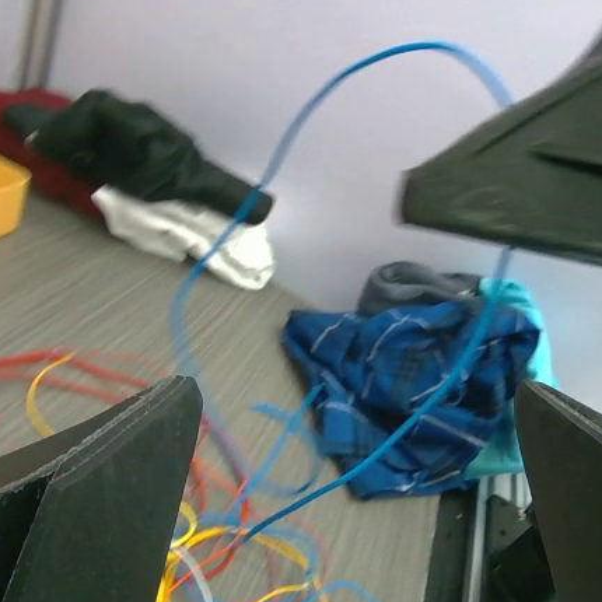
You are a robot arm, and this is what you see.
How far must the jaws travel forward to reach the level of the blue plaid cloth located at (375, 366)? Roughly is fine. 0.25 meters
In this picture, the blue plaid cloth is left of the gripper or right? Right
